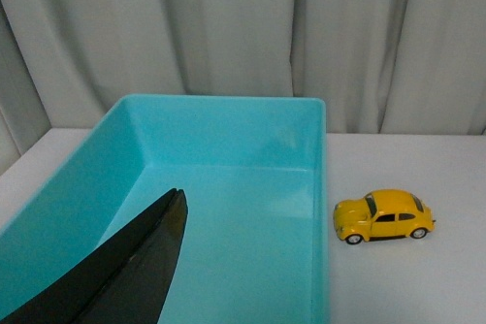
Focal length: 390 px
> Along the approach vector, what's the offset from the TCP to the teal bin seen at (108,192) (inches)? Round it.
9
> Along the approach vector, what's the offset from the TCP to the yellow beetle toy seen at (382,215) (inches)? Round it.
8
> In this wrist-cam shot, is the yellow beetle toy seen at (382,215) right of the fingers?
Yes
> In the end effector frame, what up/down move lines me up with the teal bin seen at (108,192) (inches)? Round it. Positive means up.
-8
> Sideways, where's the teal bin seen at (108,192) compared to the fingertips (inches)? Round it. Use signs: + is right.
-8
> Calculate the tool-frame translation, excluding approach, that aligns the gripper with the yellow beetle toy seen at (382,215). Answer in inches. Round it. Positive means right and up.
3, -8
